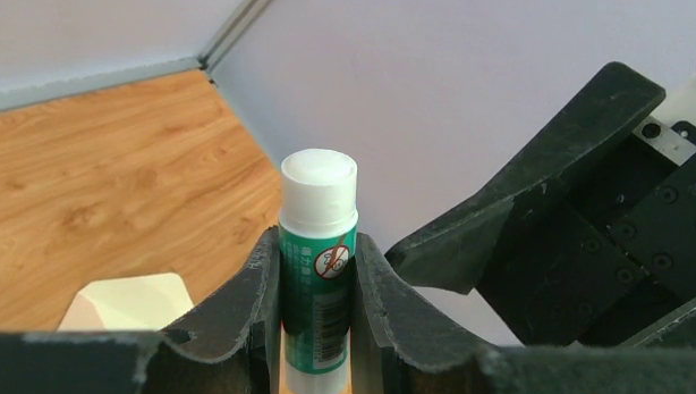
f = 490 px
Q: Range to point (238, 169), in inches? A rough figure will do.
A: 31 inches
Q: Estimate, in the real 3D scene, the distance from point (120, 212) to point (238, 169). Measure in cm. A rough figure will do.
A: 23 centimeters
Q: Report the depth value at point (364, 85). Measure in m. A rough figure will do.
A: 0.82 meters
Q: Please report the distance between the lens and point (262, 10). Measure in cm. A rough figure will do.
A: 83 centimeters
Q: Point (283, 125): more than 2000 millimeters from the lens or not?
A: no
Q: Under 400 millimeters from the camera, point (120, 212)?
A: no
